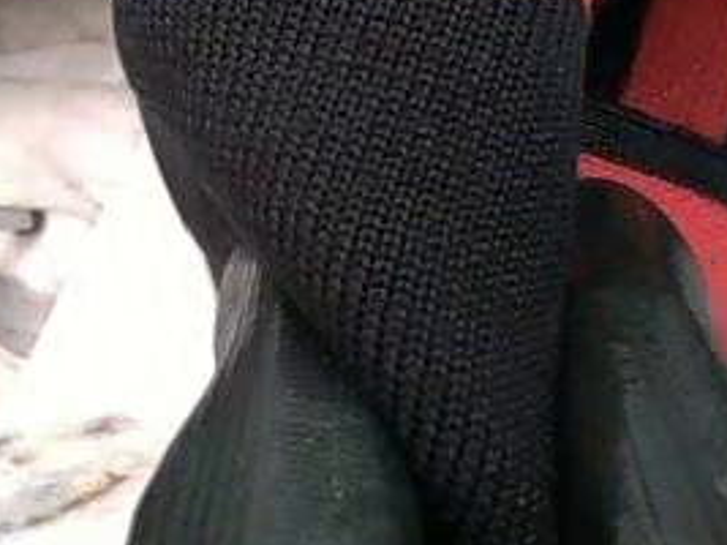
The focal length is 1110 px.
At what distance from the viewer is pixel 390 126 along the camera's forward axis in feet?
0.213

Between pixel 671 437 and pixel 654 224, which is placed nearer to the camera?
pixel 671 437

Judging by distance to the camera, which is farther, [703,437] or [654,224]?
[654,224]

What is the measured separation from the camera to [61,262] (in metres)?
1.014

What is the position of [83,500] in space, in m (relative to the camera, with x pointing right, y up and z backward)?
(-0.220, -0.177, -0.878)

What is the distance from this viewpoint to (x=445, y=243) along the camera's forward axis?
0.065 meters

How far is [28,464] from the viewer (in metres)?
0.901

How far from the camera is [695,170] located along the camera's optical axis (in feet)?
0.373

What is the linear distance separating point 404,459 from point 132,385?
0.890m

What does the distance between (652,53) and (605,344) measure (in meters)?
0.054

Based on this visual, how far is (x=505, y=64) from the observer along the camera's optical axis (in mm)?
67

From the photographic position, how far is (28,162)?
3.591 ft

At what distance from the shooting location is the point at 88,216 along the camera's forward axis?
1.042m

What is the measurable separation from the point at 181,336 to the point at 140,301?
0.058m

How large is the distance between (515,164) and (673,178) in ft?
0.168

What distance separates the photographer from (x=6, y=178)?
3.566 ft

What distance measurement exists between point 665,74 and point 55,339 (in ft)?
2.979

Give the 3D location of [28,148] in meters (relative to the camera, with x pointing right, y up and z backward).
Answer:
(-0.340, 0.127, -1.108)

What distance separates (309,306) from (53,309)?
959mm

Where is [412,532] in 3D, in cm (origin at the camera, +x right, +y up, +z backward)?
(0.3, -1.3, -5.9)
